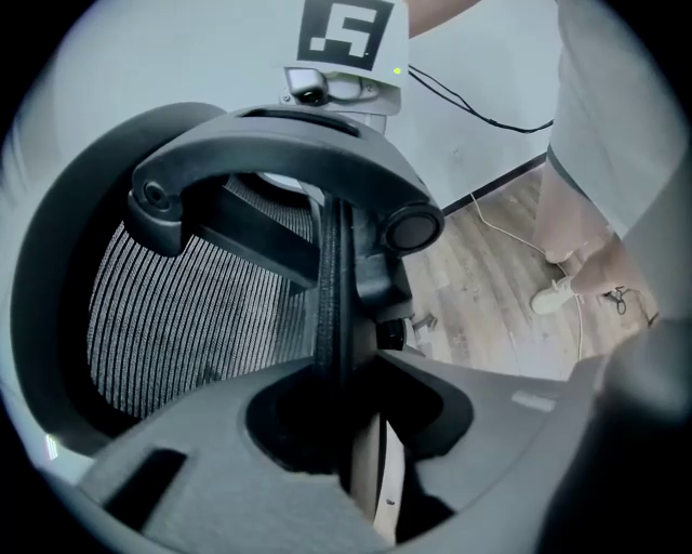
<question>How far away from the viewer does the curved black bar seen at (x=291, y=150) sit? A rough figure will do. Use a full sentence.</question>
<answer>The curved black bar seen at (x=291, y=150) is at a depth of 0.05 meters.</answer>
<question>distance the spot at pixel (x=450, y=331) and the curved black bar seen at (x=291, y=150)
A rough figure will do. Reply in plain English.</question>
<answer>Straight-line distance, the spot at pixel (x=450, y=331) to the curved black bar seen at (x=291, y=150): 1.01 meters.</answer>
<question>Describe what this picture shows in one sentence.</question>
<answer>A fisheye view shows a gripper in front of a dark, curved frame with ribbed mesh, with a black-and-white square marker above and a person's legs to the right.</answer>
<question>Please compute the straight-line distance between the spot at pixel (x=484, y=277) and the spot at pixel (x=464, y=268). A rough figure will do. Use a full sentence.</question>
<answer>The distance of the spot at pixel (x=484, y=277) from the spot at pixel (x=464, y=268) is about 0.13 meters.</answer>
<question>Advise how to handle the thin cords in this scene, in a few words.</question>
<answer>Move around them; avoid snagging.</answer>
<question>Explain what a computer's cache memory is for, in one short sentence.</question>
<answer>Cache memory keeps frequently used data close to the processor so it can be reached quickly.</answer>
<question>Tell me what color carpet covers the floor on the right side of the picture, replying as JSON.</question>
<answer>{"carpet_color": null, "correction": "The floor there is not carpeted; it has a wood-plank look."}</answer>
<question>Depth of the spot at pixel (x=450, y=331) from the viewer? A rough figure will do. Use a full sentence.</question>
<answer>The spot at pixel (x=450, y=331) lies at roughly 0.79 meters from the camera.</answer>
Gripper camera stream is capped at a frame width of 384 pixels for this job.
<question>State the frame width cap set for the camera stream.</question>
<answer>The camera stream's frame width is capped at 384 pixels.</answer>
